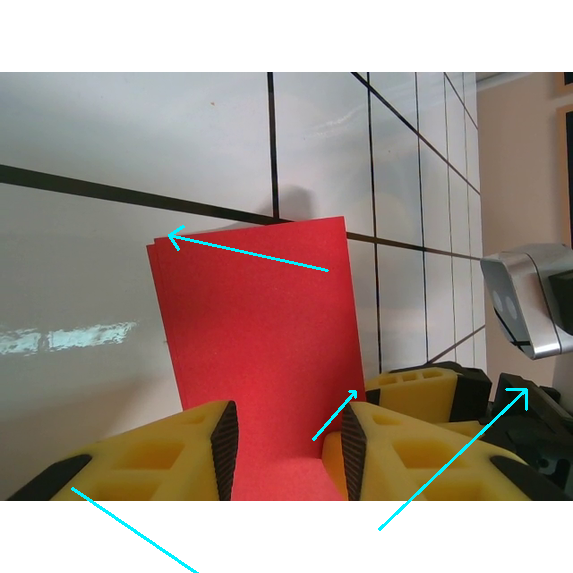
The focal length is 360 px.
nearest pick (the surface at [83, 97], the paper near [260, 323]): the surface at [83, 97]
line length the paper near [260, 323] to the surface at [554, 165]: 63 cm
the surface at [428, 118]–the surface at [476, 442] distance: 34 cm
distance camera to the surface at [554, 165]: 54 cm
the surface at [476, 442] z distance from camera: 7 cm
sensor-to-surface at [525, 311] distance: 13 cm
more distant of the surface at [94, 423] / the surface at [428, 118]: the surface at [428, 118]
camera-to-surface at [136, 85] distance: 10 cm
